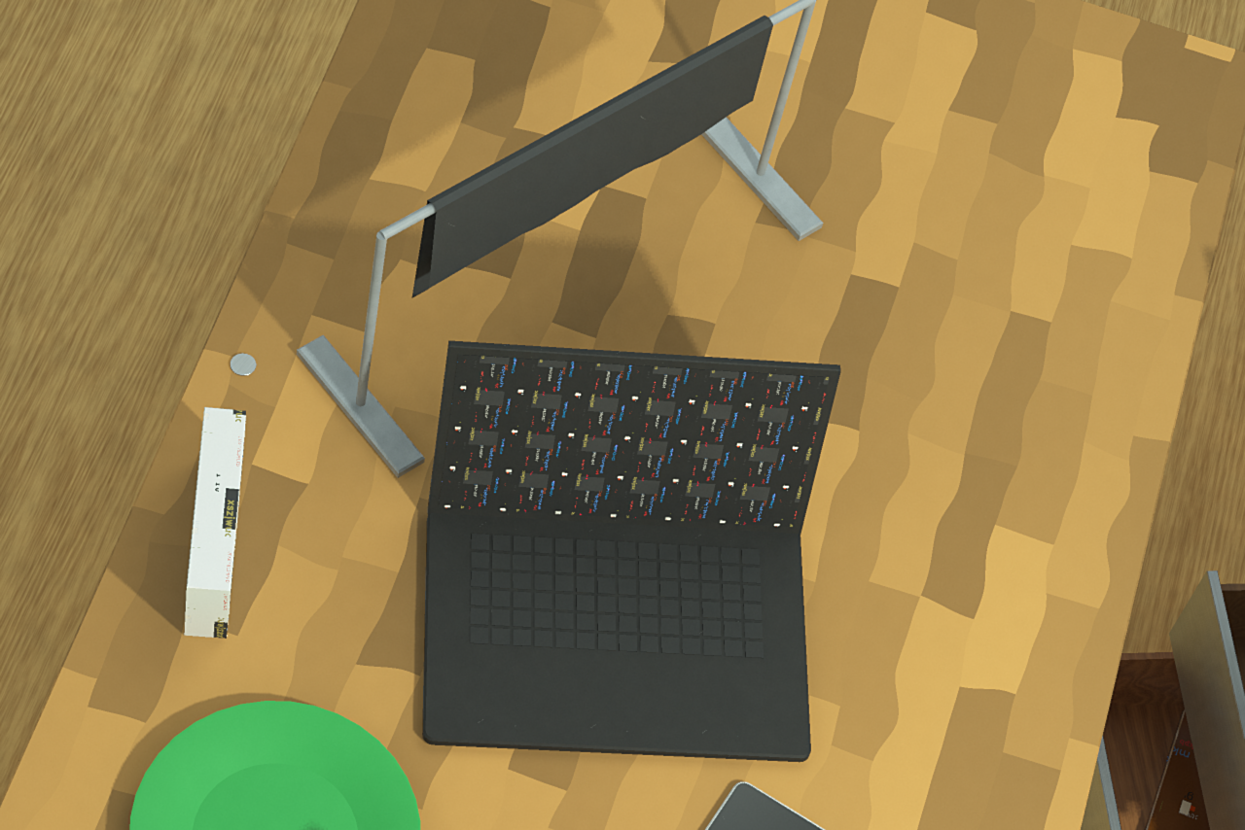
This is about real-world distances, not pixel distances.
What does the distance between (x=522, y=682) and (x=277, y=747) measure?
0.224 m

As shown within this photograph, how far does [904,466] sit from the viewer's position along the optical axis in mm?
3017

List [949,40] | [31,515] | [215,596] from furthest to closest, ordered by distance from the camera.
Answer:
[31,515] > [949,40] > [215,596]

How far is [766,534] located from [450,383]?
34.7 centimetres

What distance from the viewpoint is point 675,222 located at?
10.265 feet

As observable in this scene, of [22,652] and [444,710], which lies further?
[22,652]

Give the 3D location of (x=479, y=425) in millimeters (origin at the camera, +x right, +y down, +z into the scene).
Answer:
(-126, 9, 2830)

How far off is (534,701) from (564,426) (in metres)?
0.243

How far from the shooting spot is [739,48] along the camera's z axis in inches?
113.95

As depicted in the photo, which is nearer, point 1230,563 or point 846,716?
point 846,716

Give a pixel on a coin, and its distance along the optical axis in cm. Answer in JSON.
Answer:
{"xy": [243, 364], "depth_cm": 297.4}

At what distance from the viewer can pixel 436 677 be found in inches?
111.09

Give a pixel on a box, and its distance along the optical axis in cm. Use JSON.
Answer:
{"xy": [215, 523], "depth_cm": 278.4}

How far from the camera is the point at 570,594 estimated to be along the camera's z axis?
288.4cm

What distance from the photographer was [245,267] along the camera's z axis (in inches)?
119.41

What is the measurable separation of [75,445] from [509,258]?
768mm

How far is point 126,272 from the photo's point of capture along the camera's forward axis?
3.756m

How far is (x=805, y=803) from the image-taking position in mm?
2820

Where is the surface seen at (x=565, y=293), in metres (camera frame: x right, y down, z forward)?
(-0.054, -0.116, 3.068)
